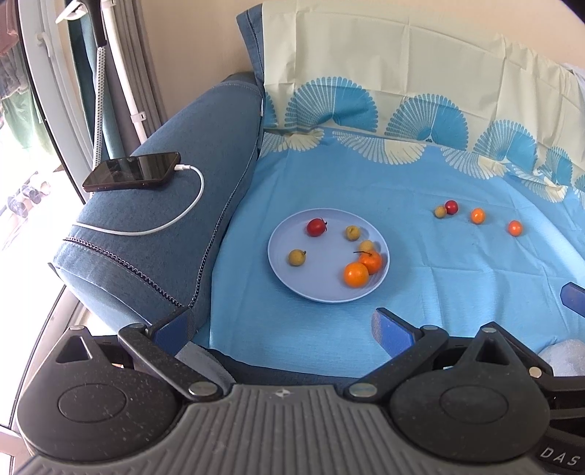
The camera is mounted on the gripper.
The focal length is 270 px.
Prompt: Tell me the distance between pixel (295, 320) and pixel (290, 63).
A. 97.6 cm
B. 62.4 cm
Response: B

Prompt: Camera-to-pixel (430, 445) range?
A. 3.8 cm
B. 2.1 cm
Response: A

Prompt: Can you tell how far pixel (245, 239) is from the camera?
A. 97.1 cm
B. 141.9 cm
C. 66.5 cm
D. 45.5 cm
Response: D

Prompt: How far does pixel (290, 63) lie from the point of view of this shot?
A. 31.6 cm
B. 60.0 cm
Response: B

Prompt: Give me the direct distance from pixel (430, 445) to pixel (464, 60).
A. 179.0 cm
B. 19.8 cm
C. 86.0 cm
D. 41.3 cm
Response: C

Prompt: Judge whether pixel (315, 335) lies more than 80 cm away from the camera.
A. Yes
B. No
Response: B

